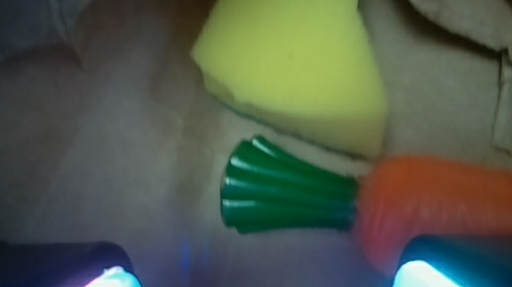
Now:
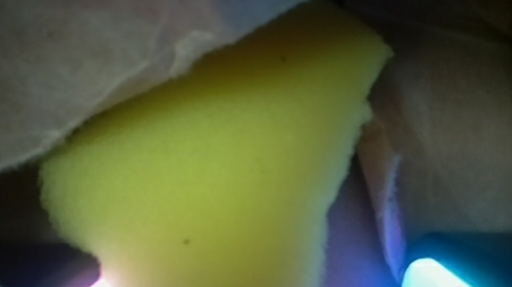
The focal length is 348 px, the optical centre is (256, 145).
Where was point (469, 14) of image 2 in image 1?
out of view
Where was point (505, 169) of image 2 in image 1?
out of view
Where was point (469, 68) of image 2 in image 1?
out of view
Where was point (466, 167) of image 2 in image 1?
out of view
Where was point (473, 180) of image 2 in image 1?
out of view
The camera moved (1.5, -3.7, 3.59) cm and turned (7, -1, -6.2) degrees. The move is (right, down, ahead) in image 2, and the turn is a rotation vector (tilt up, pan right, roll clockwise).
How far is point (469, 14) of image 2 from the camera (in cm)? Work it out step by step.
Same point in image 1: out of view, so can't triangulate
Estimated depth ≈ 7.0 cm
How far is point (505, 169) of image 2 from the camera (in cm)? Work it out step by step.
Same point in image 1: out of view, so can't triangulate
Estimated depth ≈ 6.4 cm
